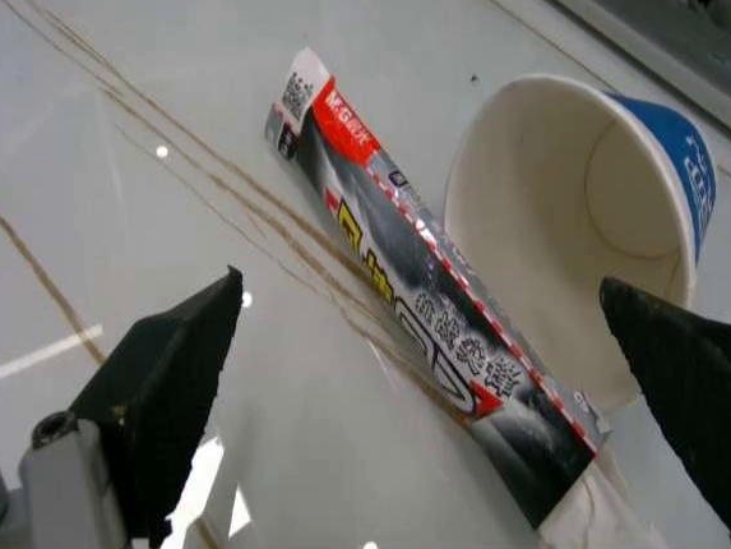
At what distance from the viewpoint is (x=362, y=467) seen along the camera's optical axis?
0.14 m

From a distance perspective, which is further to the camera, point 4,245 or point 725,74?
point 725,74

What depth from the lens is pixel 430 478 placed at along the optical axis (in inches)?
5.49

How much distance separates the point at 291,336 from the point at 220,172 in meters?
0.08

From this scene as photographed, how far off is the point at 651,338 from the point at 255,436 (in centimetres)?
11.5

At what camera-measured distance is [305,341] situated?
15.9cm

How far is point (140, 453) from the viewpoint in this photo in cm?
7.1

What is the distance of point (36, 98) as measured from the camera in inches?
7.99

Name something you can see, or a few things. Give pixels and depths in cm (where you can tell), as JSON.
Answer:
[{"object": "tipped blue paper cup", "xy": [597, 212]}, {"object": "tube", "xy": [419, 314], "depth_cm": 15.0}]

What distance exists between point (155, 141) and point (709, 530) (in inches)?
10.34

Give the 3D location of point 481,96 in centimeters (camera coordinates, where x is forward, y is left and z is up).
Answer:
(28.9, -8.2, 9.4)

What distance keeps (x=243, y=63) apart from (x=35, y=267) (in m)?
0.14

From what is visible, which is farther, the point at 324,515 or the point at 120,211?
the point at 120,211

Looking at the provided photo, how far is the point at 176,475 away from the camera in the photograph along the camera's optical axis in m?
0.08

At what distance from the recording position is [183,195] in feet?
0.61

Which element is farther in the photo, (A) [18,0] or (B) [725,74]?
(B) [725,74]

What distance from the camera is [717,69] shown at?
0.36 metres

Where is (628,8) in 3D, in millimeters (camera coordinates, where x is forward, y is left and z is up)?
(412, -267, 202)
